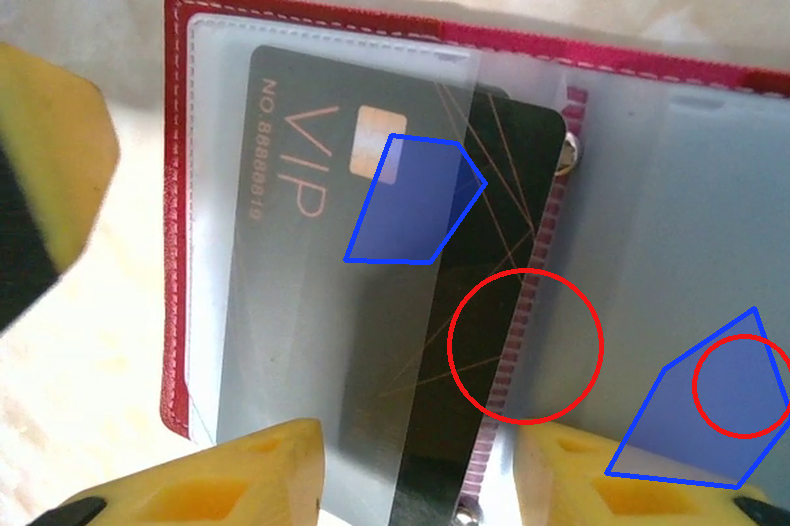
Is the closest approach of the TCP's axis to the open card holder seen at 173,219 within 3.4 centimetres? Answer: Nope.
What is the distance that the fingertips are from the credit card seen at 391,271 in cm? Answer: 3.2 centimetres.
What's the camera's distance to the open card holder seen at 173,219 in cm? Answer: 11.8 centimetres.
